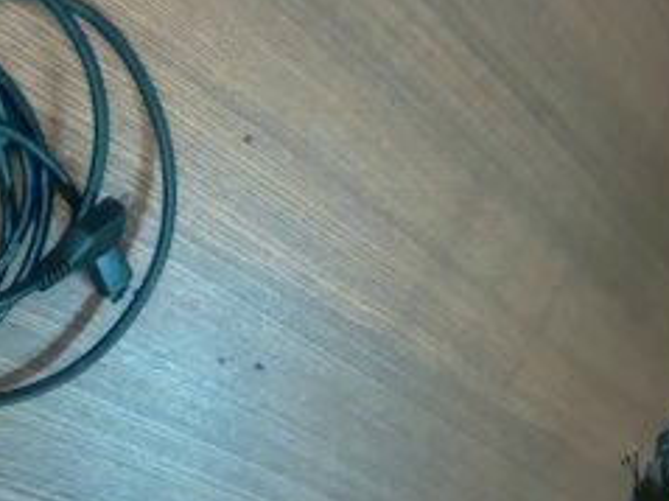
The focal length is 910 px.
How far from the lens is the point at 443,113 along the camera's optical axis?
0.47 m

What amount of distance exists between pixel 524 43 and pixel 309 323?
0.20 meters

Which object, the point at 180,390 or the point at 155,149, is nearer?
the point at 155,149

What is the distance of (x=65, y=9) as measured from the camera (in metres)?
0.31

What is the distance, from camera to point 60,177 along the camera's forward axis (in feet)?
1.06

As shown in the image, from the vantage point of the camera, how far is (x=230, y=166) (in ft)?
1.29

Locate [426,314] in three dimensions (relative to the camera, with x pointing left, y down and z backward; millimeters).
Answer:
(-47, 33, -500)

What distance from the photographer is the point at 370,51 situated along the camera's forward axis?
432 mm

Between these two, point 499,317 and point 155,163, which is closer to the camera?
point 155,163

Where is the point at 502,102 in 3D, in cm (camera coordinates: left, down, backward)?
(-9.0, -8.1, -50.3)

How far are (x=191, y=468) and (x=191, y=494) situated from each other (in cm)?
1.3

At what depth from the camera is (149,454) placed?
400 mm

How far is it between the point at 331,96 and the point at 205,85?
0.07 metres

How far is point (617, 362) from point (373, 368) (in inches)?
8.99

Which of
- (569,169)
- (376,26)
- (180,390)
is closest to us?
(180,390)

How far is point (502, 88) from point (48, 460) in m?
0.30

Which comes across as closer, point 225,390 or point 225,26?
point 225,26

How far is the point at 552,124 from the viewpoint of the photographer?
53.6 centimetres

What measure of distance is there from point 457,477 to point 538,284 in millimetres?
122

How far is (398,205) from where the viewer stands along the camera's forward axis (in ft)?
1.53

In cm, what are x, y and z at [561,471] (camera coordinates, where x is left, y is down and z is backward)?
(-14.2, 14.0, -62.0)

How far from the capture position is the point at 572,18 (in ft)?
1.73

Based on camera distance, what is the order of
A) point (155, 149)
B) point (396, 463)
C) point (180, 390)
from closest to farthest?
point (155, 149) → point (180, 390) → point (396, 463)
